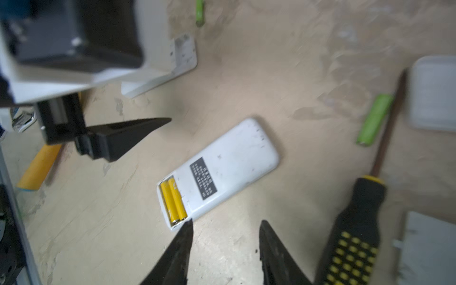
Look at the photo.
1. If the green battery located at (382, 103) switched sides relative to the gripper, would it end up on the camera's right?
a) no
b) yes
a)
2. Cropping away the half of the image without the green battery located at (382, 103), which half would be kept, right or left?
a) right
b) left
a)
